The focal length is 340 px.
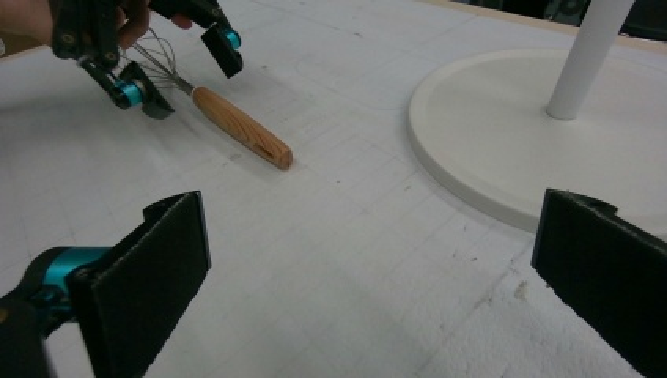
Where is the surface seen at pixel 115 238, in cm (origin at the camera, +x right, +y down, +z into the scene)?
(-13.2, 3.0, 20.6)

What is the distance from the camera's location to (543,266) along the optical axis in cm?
8.9

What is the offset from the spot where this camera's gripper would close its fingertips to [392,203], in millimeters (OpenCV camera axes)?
(27, 3, 94)

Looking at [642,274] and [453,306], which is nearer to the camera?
[642,274]

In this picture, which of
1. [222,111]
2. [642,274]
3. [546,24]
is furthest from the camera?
[546,24]

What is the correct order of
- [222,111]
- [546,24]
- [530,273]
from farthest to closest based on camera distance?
1. [546,24]
2. [222,111]
3. [530,273]

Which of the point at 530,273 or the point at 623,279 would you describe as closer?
the point at 623,279

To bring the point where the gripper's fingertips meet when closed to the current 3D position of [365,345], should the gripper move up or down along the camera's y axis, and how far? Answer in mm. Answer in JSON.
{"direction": "down", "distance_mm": 62}

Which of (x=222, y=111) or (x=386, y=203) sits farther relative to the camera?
(x=222, y=111)

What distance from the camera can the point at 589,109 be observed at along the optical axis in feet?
0.779

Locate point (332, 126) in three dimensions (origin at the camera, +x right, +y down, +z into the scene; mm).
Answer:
(0, -48, 267)

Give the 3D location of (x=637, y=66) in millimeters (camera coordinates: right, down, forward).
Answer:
(241, -96, 269)

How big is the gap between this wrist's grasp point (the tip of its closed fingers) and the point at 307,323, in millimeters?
76

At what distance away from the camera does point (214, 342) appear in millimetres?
156

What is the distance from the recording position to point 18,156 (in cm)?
28.3

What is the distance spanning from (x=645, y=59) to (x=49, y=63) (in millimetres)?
643

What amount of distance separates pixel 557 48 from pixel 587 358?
290 mm

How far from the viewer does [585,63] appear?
0.674 ft

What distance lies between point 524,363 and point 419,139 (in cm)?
14.1

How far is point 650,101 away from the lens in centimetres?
23.7

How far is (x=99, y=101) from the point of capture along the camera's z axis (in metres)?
0.342

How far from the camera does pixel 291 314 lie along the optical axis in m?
0.163

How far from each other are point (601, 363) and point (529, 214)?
7.0 cm

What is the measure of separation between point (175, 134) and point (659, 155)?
334 millimetres

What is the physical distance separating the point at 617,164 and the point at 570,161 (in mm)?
25

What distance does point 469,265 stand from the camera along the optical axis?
17.2cm

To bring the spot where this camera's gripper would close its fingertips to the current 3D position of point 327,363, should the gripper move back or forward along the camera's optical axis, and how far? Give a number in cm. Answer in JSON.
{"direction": "forward", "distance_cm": 3.3}
